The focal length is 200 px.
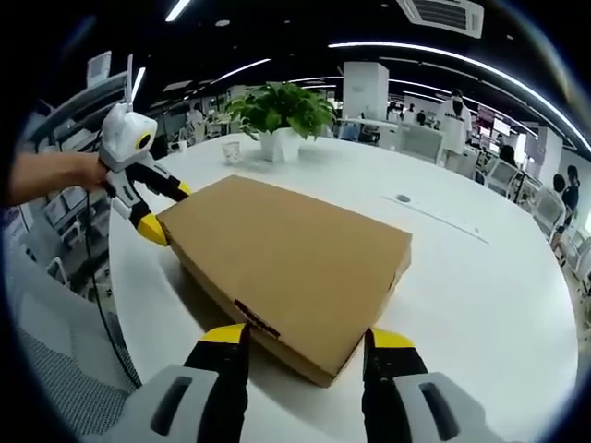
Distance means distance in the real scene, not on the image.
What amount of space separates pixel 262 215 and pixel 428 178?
664 mm

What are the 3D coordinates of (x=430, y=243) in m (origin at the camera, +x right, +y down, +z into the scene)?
(0.233, 0.012, 0.304)

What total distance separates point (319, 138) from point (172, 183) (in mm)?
1034

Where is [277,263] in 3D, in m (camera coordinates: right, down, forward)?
(-0.019, 0.020, 0.142)

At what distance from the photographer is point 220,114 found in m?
4.627

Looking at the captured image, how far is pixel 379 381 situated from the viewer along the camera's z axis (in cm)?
5.6

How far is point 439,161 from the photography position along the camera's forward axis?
1399mm

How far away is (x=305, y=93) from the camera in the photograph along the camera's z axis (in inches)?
20.69

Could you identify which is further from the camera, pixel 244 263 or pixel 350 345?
pixel 244 263

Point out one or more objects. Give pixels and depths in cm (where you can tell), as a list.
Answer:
- grey mesh chair [47, 370]
- white cup [232, 150]: 66.3 cm
- potted plant [282, 111]: 52.1 cm

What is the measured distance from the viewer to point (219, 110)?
5045 mm

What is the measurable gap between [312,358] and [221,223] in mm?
153

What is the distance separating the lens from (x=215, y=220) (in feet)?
0.631

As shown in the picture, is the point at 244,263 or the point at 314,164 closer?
the point at 244,263

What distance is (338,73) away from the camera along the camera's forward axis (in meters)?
4.240

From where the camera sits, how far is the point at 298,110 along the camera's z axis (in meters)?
0.539

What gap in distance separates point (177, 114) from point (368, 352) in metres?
7.194

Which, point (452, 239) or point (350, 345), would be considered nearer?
point (350, 345)
